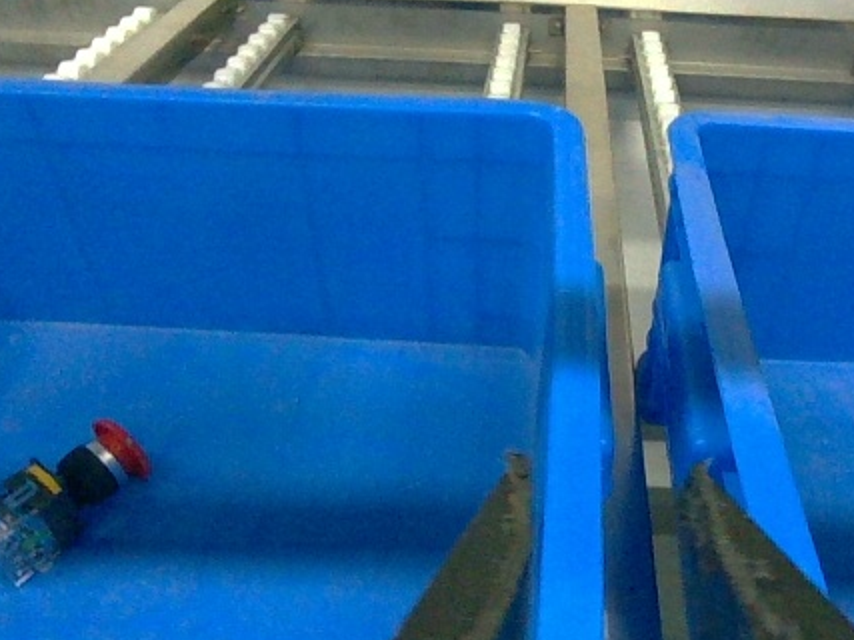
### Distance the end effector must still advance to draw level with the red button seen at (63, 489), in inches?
Roughly 8.0 inches.

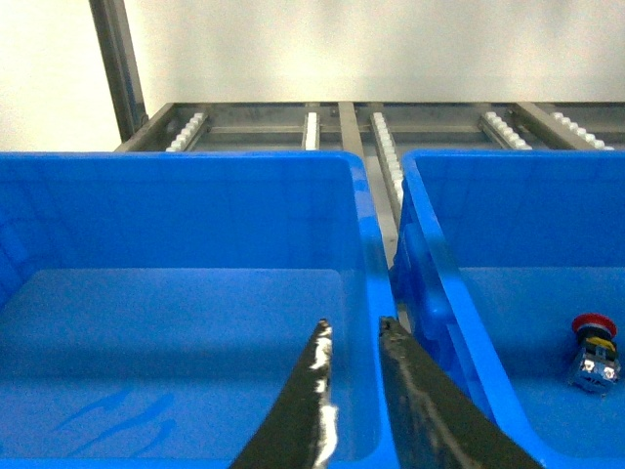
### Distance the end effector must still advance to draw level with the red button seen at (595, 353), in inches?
Roughly 7.4 inches.

